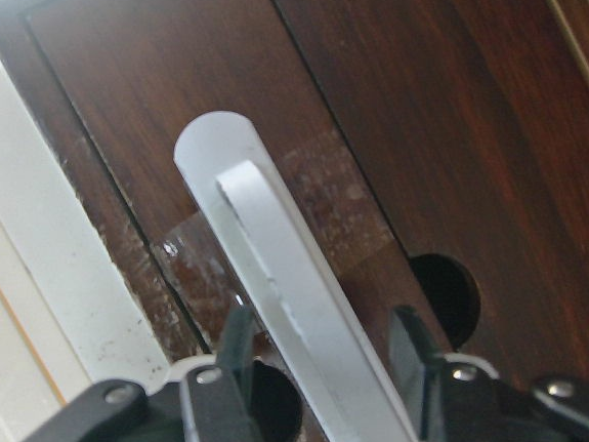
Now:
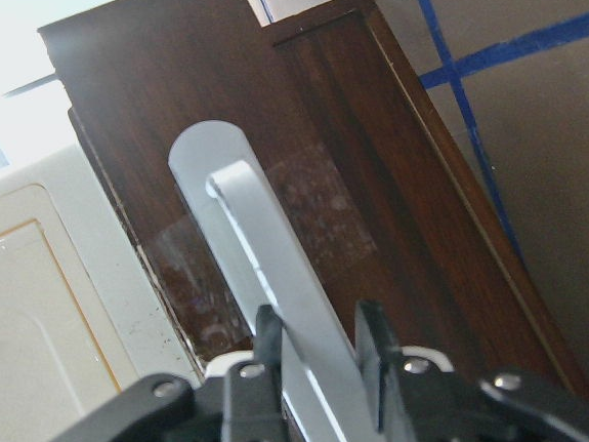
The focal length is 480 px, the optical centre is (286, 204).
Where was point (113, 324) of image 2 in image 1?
[72, 347]
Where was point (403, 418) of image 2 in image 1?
on the gripper
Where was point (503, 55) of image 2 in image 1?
out of view
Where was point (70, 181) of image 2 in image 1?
out of view
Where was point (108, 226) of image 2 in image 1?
[55, 195]
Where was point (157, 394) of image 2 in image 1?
on the gripper
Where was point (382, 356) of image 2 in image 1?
on the gripper
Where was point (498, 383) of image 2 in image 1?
on the gripper
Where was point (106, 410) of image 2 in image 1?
on the gripper
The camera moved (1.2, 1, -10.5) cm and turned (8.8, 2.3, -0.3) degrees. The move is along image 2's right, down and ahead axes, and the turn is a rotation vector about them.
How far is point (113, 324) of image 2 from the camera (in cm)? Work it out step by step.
Same point in image 1: (72, 347)
Lens distortion: small
Without the rotation = (72, 347) rotated by (-8.8, -2.3, 0.3) degrees = (33, 434)
Parallax in y = 434 - 324 = 110 px
Pixels from centre = 434 - 204 = 230 px
Depth = (focal length * move down - pixels from centre * move ahead) / parallax = (480 * 1 - 230 * (-10.5)) / 110 = (480 - (-2415)) / 110 = 2895 / 110 = 26.3 cm
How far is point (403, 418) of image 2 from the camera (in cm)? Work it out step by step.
Same point in image 1: it moves with the camera, so can't triangulate
Estimated depth ~ 9.5 cm
